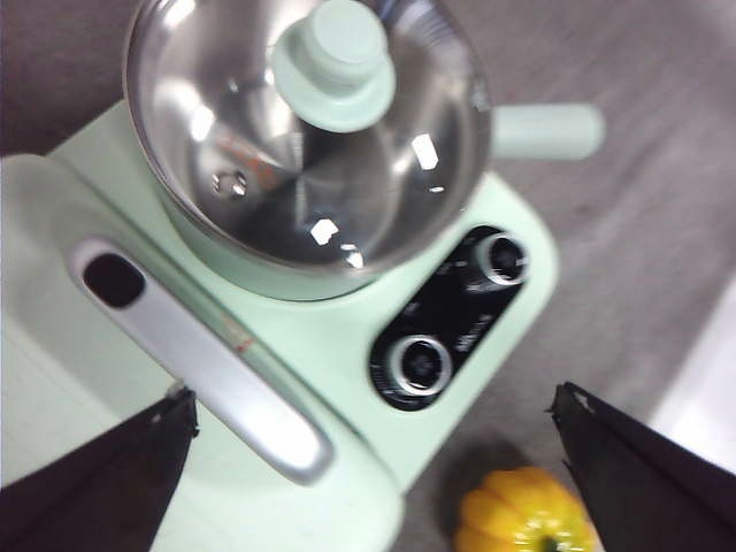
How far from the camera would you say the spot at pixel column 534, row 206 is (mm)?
413mm
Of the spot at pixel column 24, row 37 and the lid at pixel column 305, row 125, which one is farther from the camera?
The spot at pixel column 24, row 37
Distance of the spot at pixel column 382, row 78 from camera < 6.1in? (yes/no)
No
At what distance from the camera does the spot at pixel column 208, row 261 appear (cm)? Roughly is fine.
27cm
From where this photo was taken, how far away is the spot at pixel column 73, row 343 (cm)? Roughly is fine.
23cm
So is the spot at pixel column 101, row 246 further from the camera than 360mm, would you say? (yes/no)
No
